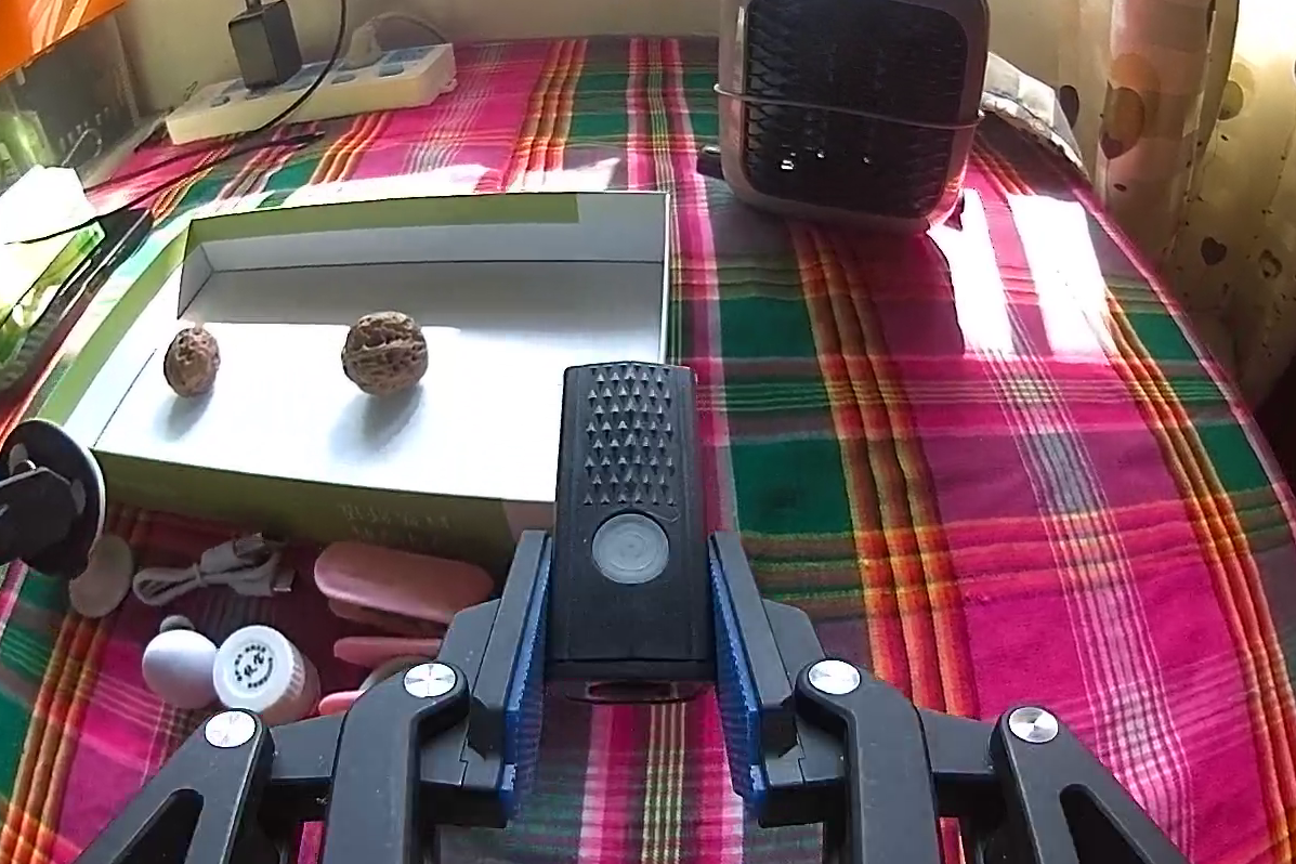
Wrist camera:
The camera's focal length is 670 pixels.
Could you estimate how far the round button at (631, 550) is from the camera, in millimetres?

It's about 109 millimetres away.

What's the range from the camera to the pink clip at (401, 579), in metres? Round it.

The depth is 0.16 metres.

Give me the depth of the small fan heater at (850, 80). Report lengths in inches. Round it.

Close to 10 inches.

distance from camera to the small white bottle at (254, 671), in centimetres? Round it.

Roughly 15 centimetres.

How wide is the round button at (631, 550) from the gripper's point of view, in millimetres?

That'd be about 13 millimetres.

